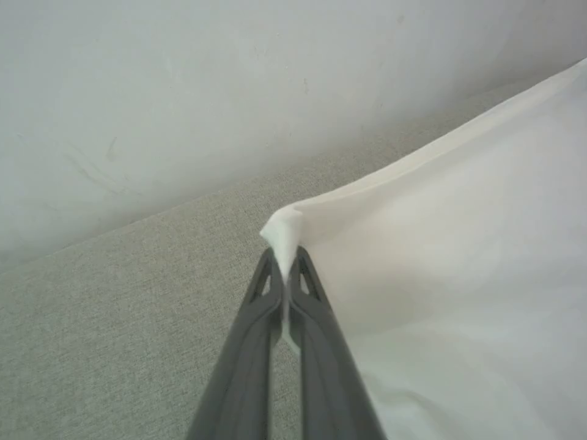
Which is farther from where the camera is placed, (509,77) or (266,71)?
(509,77)

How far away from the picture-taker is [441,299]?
19.0 cm

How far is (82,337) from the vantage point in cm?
19.9

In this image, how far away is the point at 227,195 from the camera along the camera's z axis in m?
0.278

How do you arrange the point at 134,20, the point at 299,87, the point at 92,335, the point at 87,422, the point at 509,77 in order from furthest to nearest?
the point at 509,77 > the point at 299,87 > the point at 134,20 > the point at 92,335 > the point at 87,422

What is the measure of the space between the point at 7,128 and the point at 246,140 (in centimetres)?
22.9

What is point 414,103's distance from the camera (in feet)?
1.399

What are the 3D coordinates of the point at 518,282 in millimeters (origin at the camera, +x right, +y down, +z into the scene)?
(145, 40, 192)

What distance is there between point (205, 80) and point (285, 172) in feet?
0.403

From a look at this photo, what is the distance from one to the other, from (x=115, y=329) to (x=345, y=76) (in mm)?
336

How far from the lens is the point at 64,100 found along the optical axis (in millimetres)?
263

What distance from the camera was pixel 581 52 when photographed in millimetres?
473

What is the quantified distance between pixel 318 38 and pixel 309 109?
0.271ft

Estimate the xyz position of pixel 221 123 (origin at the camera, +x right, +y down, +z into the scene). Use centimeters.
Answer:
(-8.2, -11.0, 34.0)

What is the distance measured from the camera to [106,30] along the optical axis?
0.235m

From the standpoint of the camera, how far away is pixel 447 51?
375mm

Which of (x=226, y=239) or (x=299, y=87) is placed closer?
(x=226, y=239)
